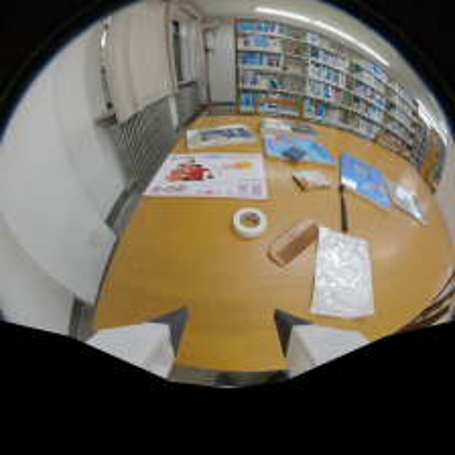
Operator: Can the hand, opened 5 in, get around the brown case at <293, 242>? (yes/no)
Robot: yes
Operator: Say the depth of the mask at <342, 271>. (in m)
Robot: Maybe 0.275 m.
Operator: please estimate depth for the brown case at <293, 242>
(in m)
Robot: 0.319 m, roughly.
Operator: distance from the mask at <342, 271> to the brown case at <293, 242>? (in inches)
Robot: Close to 4.5 in.
